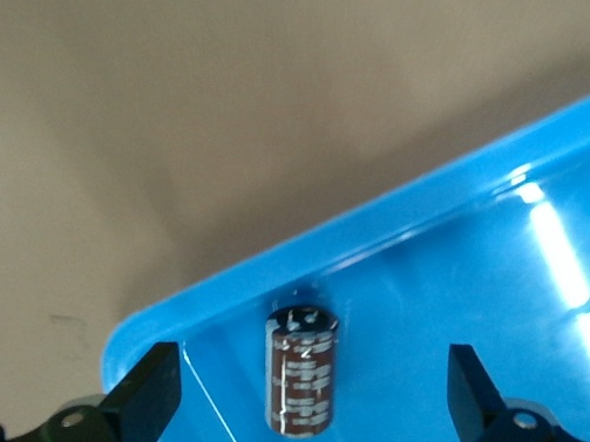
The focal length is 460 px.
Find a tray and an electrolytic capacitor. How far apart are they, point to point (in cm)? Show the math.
Tray: at (458, 298), depth ≈ 19.0 cm
Electrolytic capacitor: at (304, 369), depth ≈ 18.2 cm
Gap in the image plane ≈ 6.9 cm
Depth gap = 19.0 − 18.2 = 0.8 cm
Straight-line distance = √(gap in the image plane² + depth gap²) = √(6.9² + 0.8²) = 6.9 cm
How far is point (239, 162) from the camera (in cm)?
19.9
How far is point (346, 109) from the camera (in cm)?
18.6
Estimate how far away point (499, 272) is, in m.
0.185
